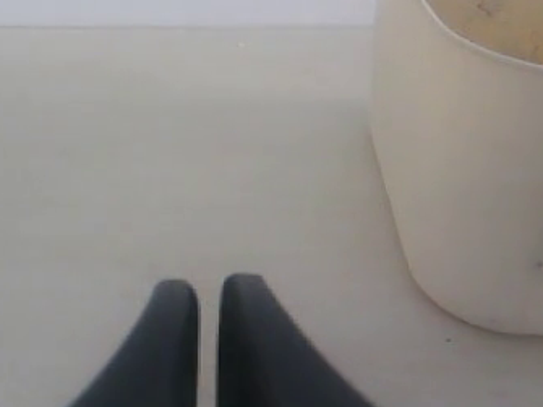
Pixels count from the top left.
Q: Which is the more faraway one, pixel x=302, y=229 or pixel x=161, y=399?
A: pixel x=302, y=229
Q: At what distance from the camera does pixel x=258, y=399 appear in inches?
A: 3 inches
Q: Estimate the camera's range to pixel x=248, y=38. In inches, please.
A: 26 inches
Q: Quick one: depth of pixel x=393, y=96 in inches?
A: 17 inches
Q: Range to pixel x=370, y=247 in inches?
A: 17 inches
Q: Where along the depth axis is pixel x=501, y=312, counting from the camera in inches?
A: 15 inches
